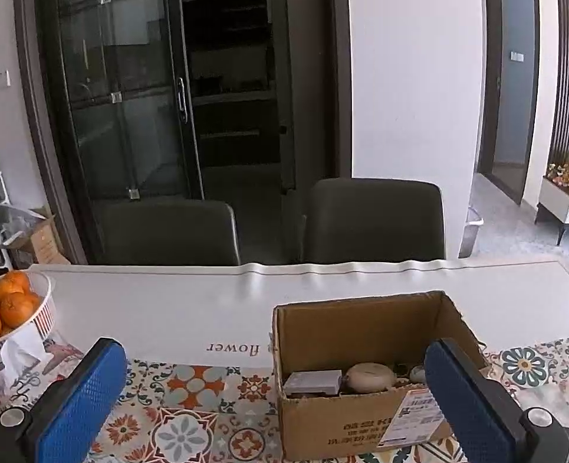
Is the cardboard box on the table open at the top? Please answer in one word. Yes
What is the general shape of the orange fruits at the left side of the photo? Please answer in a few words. Round, roughly spherical
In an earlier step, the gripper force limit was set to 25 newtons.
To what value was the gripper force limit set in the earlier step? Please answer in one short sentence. The gripper force limit was set to 25 newtons.
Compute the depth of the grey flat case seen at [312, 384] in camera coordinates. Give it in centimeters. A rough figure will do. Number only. 46
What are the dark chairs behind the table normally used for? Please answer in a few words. Sitting at the table
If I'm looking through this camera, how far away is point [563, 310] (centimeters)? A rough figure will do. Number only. 59
